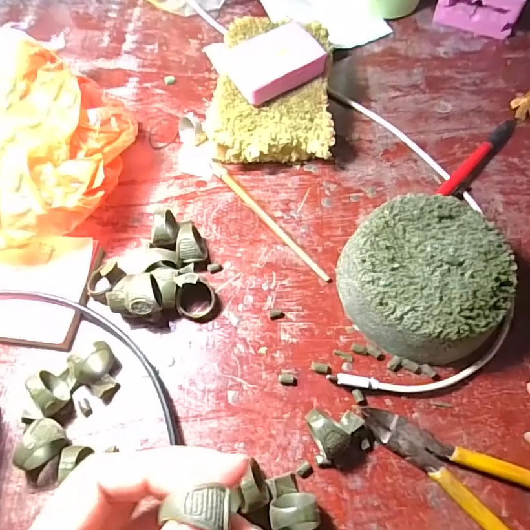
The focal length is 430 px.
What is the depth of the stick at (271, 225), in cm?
32.9
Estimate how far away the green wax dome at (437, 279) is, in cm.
28.8
